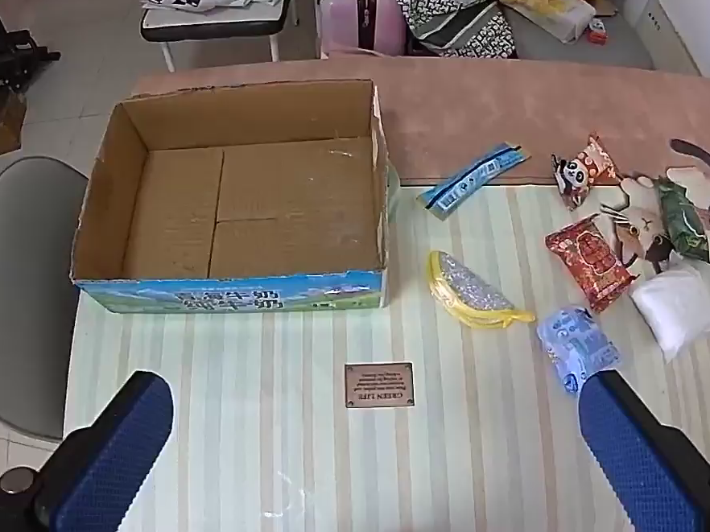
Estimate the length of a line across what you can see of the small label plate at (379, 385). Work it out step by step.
Physical size: about 7.4 cm
Edge pixels: (345, 386), (413, 384)
Size in pixels = sqrt((413 - 345)^2 + (386 - 384)^2) = 68 px
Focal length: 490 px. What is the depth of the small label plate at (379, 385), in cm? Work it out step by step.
Distance from the camera = focal length * physical size / size in pixels = 490 * 7.4 / 68 = 53.3 cm
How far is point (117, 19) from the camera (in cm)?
185.7
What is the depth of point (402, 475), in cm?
46.8
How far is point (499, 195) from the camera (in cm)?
62.3
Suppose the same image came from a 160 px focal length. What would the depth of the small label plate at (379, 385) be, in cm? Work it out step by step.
Distance from the camera = focal length * physical size / size in pixels = 160 * 7.4 / 68 = 17.4 cm
